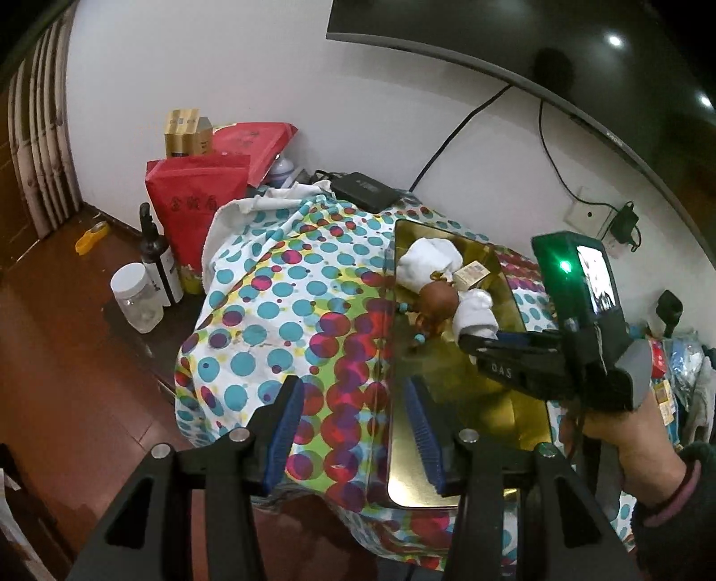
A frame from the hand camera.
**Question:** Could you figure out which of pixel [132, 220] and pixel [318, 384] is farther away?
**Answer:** Pixel [132, 220] is more distant.

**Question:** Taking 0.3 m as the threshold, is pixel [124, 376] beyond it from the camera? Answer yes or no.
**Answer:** Yes

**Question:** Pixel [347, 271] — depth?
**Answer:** It's about 0.346 m away.

